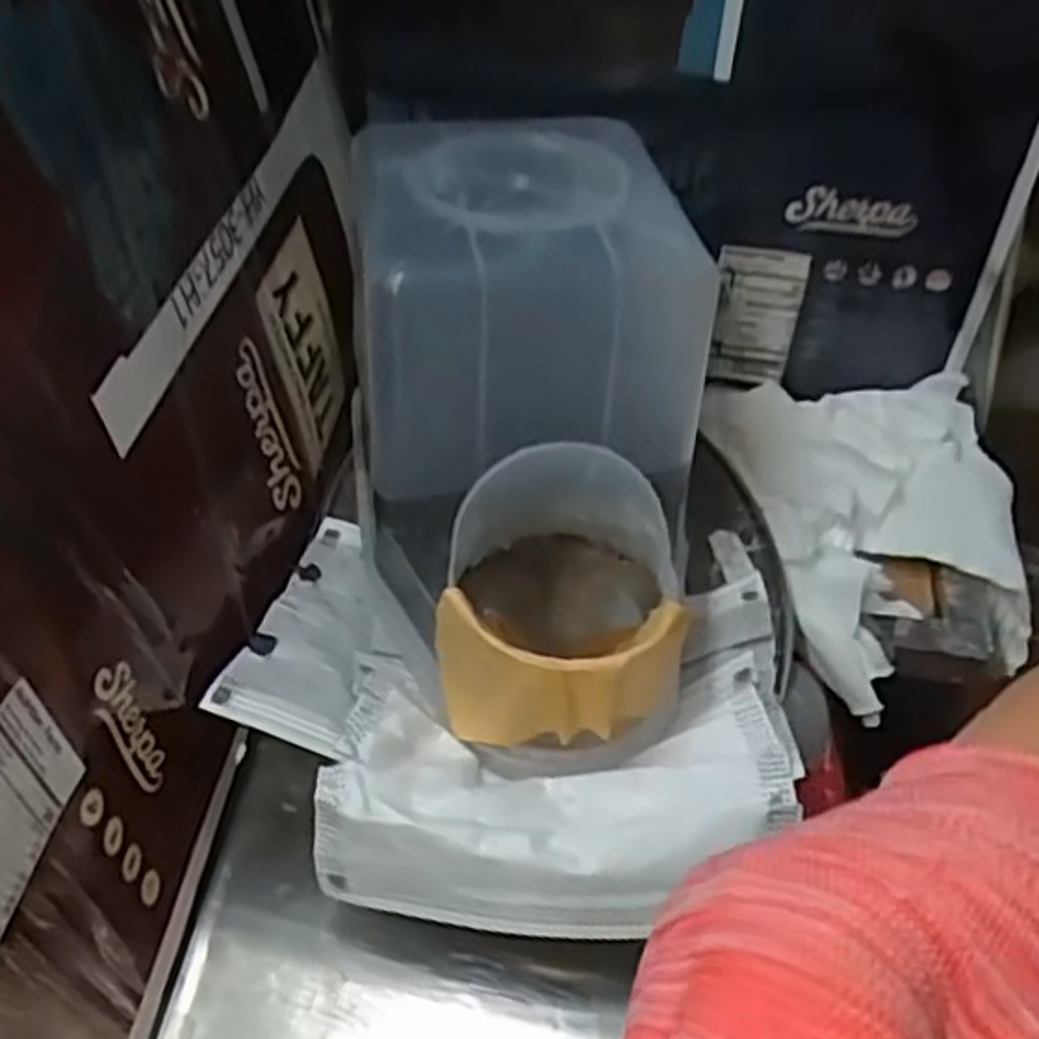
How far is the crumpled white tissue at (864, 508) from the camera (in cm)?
52.8
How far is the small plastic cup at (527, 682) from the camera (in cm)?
40.0
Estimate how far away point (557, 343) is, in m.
0.400
